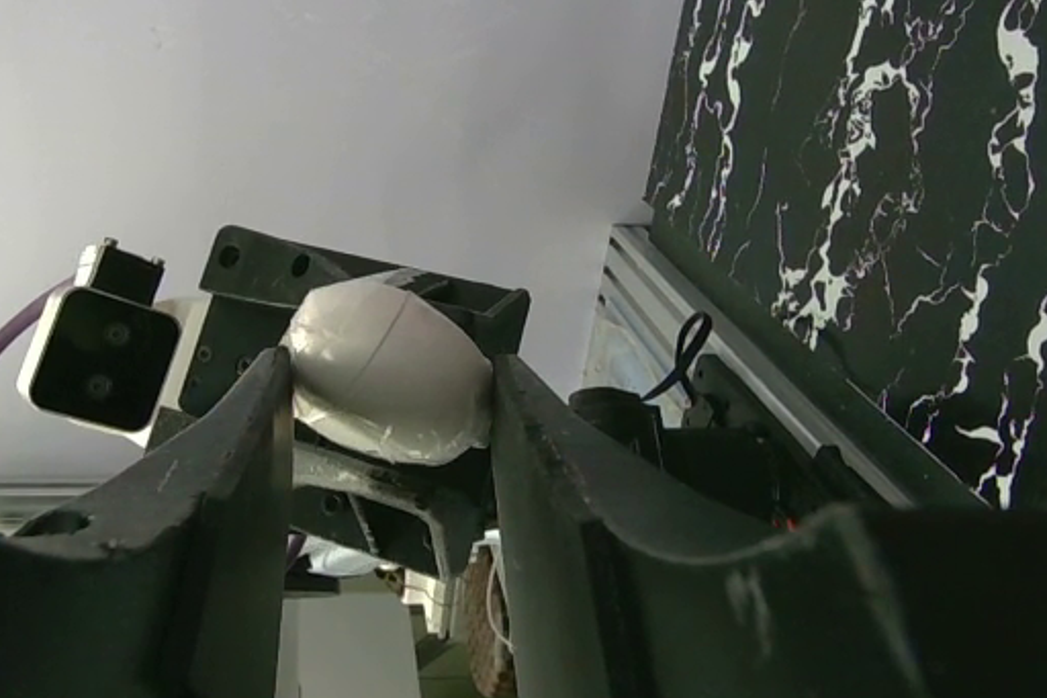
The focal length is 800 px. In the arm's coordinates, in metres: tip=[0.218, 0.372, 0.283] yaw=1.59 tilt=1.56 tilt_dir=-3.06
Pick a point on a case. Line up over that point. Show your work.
Case: at (381, 359)
Spot straight below the gripper: right of the picture
Gap right in the picture ≈ 0.010 m (as if seen from straight overhead; perspective puts the point's pixel left of the landing spot)
Gap up in the picture ≈ -0.004 m
Picture right, in the arm's axes = (cos(yaw), sin(yaw)) = (cos(1.59), sin(1.59)) = (-0.019, 1.000)
Picture up, in the arm's axes = (-sin(yaw), cos(yaw)) = (-1.000, -0.019)
Move = gap right × picture right + gap up × picture up = 0.010 × (-0.019, 1.000) + (-0.004) × (-1.000, -0.019) = (0.004, 0.010) m
Goal = tip + move = (0.218, 0.372) + (0.004, 0.010) = (0.222, 0.382) m
Length of the move = √(0.004² + 0.010²) = 0.011 m
Lined up before the move (within 0.02 m)? 0.011 < 0.02, so yes
